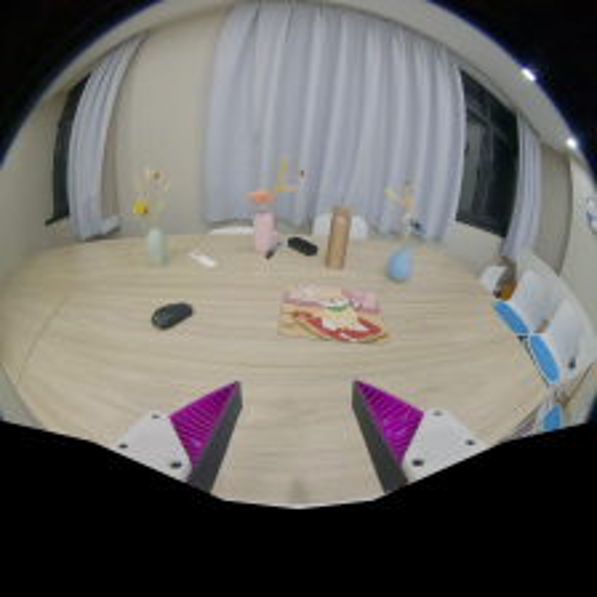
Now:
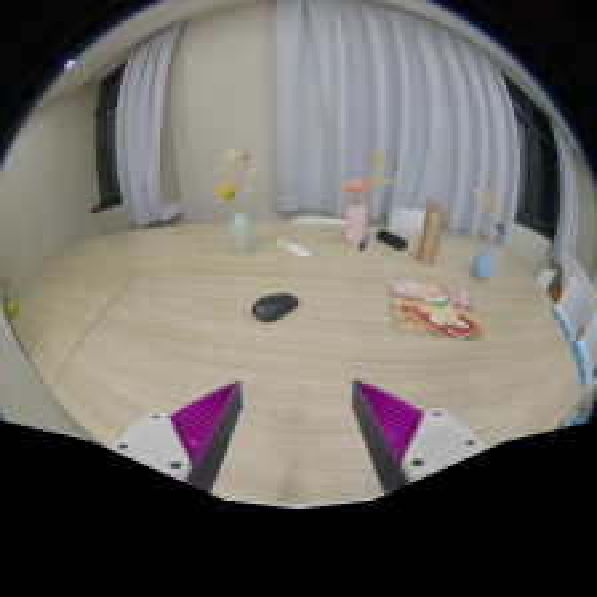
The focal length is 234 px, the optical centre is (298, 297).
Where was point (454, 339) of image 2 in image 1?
[348, 344]
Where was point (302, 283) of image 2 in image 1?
[202, 293]
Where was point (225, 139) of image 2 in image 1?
[160, 153]
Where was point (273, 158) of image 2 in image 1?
[201, 170]
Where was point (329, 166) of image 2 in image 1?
[253, 176]
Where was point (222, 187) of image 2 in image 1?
[138, 205]
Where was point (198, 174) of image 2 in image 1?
[135, 187]
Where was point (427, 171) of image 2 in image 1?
[355, 176]
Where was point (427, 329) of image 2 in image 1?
[317, 334]
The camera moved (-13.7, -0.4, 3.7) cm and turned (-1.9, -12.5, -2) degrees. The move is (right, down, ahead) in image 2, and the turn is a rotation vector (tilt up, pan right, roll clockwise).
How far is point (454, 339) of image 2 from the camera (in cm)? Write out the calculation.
In image 1: (348, 344)
Lens distortion: too large to triangulate
Depth ≈ 42.9 cm
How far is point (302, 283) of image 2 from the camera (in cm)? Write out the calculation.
In image 1: (202, 293)
Lens distortion: too large to triangulate
Depth ≈ 59.9 cm
